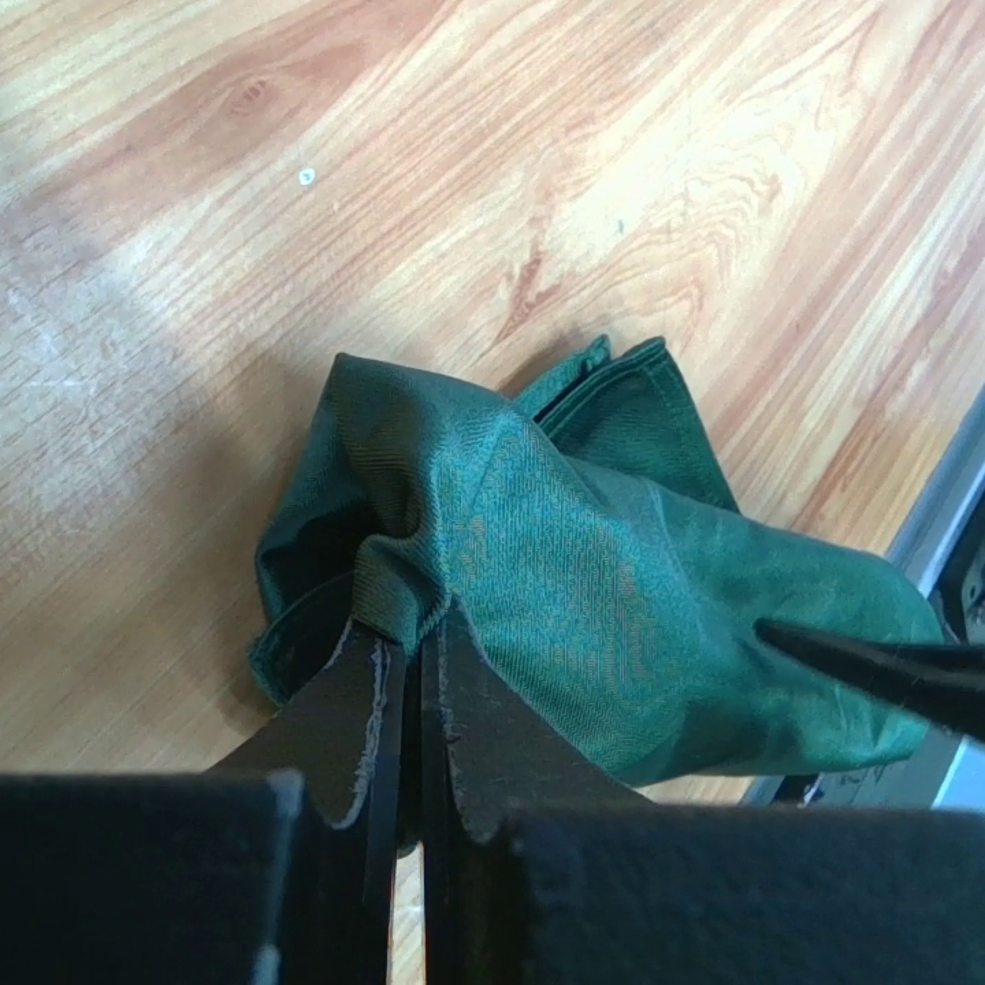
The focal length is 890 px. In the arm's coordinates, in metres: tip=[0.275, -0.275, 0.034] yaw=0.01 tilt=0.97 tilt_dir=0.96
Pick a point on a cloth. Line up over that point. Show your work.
Cloth: pixel (536, 504)
Where the gripper would land: (321, 583)
Offset right in the picture ~ 0.027 m
Offset up in the picture ~ 0.017 m
Picture right, in the arm's axes = (cos(yaw), sin(yaw)) = (cos(0.01), sin(0.01)) = (1.000, 0.010)
Picture up, in the arm's axes = (-sin(yaw), cos(yaw)) = (-0.010, 1.000)
Move = offset right * picture right + offset up * picture up = 0.027 * (1.000, 0.010) + 0.017 * (-0.010, 1.000) = (0.027, 0.017) m
Target = tip + move = (0.275, -0.275) + (0.027, 0.017) = (0.302, -0.258) m
Length of the move = sqrt(0.027**2 + 0.017**2) = 0.032 m
Lined up already (within 0.02 m)? 0.032 >= 0.02, so no
